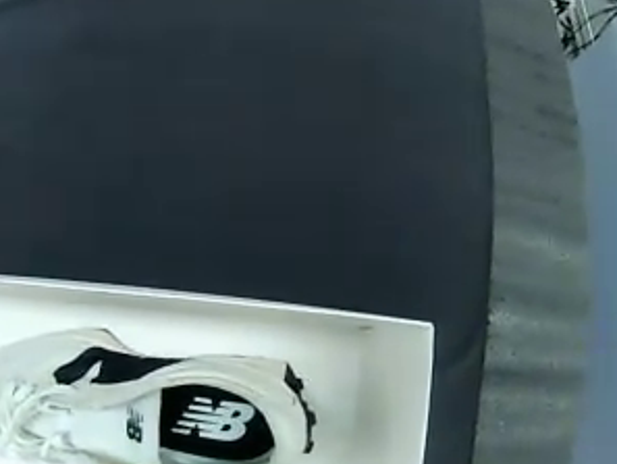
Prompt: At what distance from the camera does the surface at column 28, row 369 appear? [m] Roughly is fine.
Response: approximately 0.27 m

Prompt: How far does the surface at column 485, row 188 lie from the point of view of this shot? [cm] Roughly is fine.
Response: approximately 40 cm

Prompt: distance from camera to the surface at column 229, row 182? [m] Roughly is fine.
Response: approximately 0.37 m

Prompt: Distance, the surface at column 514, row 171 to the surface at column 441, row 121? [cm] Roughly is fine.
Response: approximately 9 cm

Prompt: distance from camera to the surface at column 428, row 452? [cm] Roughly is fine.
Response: approximately 34 cm

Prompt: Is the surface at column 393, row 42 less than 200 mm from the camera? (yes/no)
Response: no

